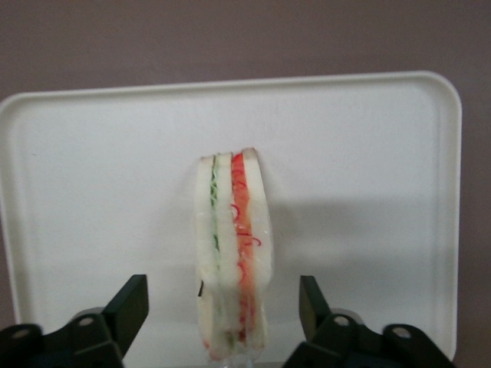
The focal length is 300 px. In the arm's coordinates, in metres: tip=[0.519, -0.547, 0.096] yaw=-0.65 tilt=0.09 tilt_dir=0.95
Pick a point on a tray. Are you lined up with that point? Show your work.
Tray: at (358, 151)
Spot straight below the gripper: (226, 278)
Gap right in the image ≈ 0.106 m
Gap up in the image ≈ 0.074 m
Image right, in the arm's axes = (cos(yaw), sin(yaw)) = (cos(-0.65), sin(-0.65)) = (0.796, -0.605)
Image up, in the arm's axes = (-sin(yaw), cos(yaw)) = (0.605, 0.796)
Move = gap right × image right + gap up × image up = 0.106 × (0.796, -0.605) + 0.074 × (0.605, 0.796) = (0.129, -0.005) m
Goal = tip + move = (0.519, -0.547) + (0.129, -0.005) = (0.648, -0.552) m
Distance to move = √(0.129² + (-0.005)²) = 0.129 m
Lined up (within 0.02 m)? 0.129 ≥ 0.02, so no
